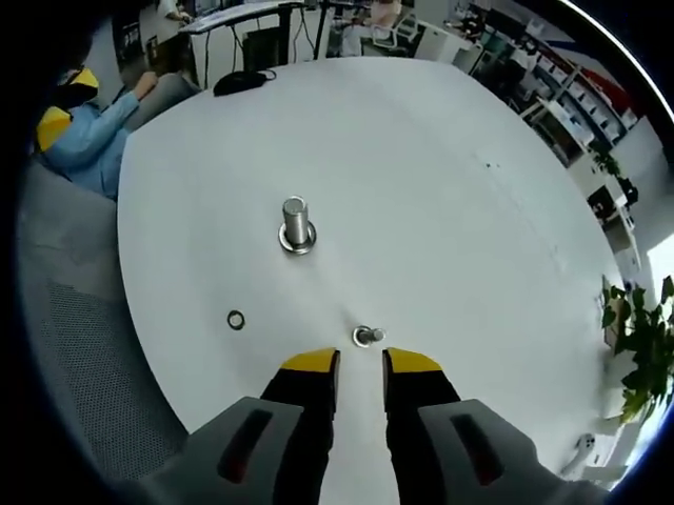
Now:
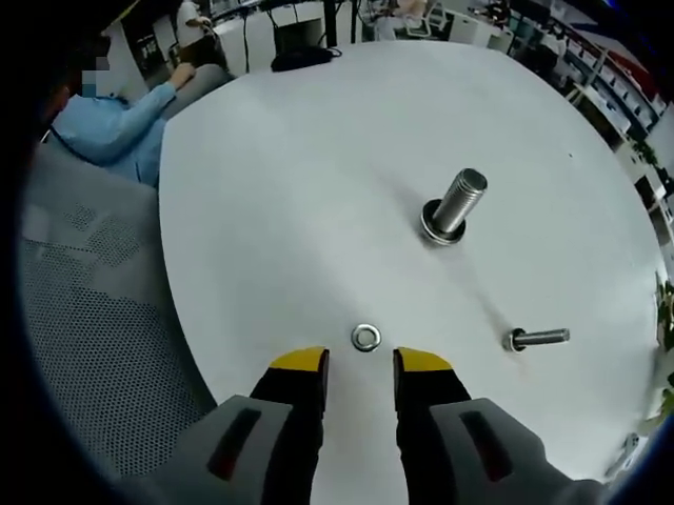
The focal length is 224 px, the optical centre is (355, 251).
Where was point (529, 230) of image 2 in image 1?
[398, 240]
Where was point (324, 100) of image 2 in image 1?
[242, 129]
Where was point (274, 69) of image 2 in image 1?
[215, 93]
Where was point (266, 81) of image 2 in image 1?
[206, 106]
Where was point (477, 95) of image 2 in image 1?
[391, 112]
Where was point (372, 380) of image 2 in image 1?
[240, 351]
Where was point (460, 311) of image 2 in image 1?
[309, 306]
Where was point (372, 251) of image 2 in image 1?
[245, 258]
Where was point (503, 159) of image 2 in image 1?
[390, 174]
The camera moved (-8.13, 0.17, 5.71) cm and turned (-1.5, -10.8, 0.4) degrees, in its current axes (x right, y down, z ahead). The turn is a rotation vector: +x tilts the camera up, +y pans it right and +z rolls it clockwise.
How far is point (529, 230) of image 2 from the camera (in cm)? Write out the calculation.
Match in image 1: (398, 240)
Lens distortion: too large to triangulate
Estimated depth ≈ 17.2 cm
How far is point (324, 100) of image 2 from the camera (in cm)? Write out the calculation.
Match in image 1: (242, 129)
Lens distortion: too large to triangulate
Estimated depth ≈ 23.8 cm
